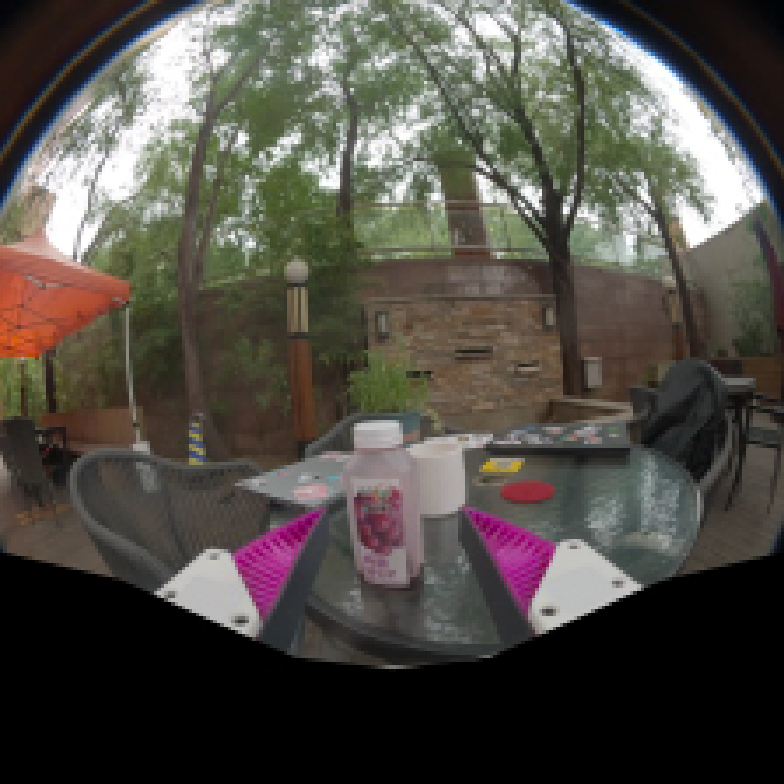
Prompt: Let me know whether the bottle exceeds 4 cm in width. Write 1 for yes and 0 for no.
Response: 1

